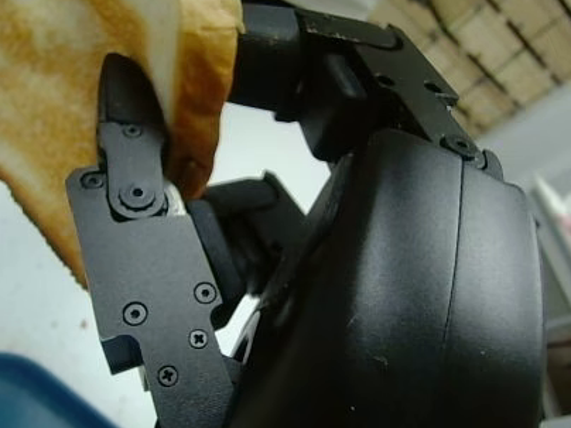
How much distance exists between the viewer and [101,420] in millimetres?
193

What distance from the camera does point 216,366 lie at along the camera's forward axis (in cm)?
6.5

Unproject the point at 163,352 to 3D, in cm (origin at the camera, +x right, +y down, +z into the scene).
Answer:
(-1.9, 2.2, 6.5)

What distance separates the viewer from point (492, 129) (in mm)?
3314

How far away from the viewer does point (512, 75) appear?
3.02 meters

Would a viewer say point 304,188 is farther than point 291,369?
Yes

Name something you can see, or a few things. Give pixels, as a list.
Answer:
- toast (78,79)

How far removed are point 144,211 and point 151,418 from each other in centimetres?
19.1

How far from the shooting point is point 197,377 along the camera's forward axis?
64 mm

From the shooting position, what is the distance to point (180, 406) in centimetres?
6.2

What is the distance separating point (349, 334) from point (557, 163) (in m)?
3.92

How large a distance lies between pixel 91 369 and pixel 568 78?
11.621ft

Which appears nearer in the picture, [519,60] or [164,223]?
[164,223]

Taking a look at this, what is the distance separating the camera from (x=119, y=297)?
0.07 metres

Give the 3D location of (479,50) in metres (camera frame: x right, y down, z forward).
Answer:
(1.245, -1.057, 2.928)

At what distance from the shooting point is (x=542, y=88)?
3.05 m

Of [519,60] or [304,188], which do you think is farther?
[519,60]

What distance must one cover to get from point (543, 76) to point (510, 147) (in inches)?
22.08
